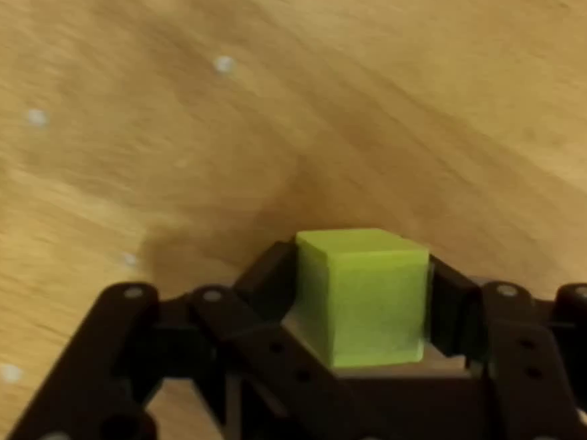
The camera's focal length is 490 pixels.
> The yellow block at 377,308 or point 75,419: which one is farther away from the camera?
The yellow block at 377,308.
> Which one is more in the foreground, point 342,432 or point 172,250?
Point 342,432.
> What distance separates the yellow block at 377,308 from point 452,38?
90 millimetres.
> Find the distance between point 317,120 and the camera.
160 millimetres.
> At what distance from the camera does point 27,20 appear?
142 millimetres.
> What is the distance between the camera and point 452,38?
162 millimetres.
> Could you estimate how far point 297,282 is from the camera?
153 millimetres.
